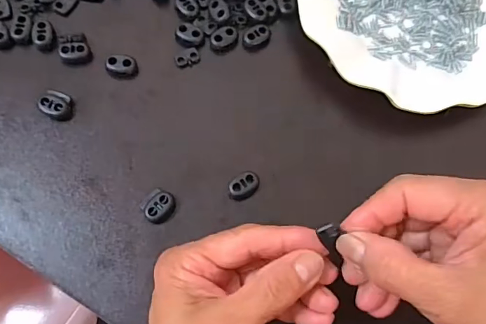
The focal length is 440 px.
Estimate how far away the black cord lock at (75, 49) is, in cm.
31.4
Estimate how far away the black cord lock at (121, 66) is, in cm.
31.2
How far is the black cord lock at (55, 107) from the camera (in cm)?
30.1
